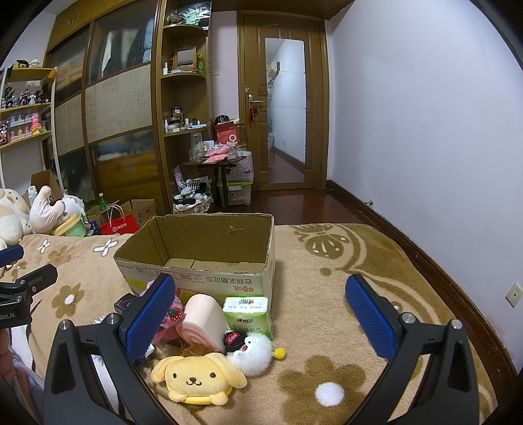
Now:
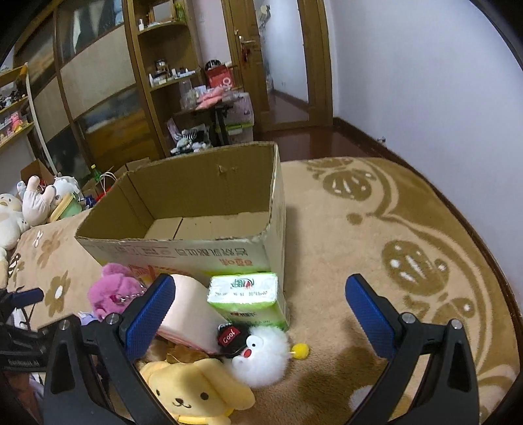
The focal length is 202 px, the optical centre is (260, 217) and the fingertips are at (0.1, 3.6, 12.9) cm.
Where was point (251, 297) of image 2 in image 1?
[251, 309]
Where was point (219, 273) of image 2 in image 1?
[230, 295]
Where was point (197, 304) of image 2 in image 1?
[215, 313]
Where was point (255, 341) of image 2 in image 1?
[250, 340]
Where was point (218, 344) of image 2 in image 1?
[224, 344]
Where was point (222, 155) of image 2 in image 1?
[233, 219]
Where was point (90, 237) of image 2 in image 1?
[131, 260]
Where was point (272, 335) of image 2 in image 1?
[261, 337]
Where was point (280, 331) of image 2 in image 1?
[267, 337]
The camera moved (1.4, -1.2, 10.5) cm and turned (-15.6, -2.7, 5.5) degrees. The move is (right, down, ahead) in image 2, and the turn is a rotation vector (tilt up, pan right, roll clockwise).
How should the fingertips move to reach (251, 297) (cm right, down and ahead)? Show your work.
Same point in image 1: (251, 309)
Lens distortion: too large to triangulate
Estimated depth ≈ 13.5 cm
Right of the camera ≈ -0.7 cm
Down from the camera ≈ 5.7 cm
From the fingertips = (right, down, depth) - fingertips = (-0.7, 5.7, 13.5) - (0.1, 3.6, 12.9) = (-0.8, 2.1, 0.6) cm
Between the fingers? no
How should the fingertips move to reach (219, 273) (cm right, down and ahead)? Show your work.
Same point in image 1: (230, 295)
Lens distortion: too large to triangulate
Estimated depth ≈ 16.3 cm
Right of the camera ≈ -3.5 cm
Down from the camera ≈ 4.7 cm
From the fingertips = (right, down, depth) - fingertips = (-3.5, 4.7, 16.3) - (0.1, 3.6, 12.9) = (-3.6, 1.1, 3.4) cm
Between the fingers? no
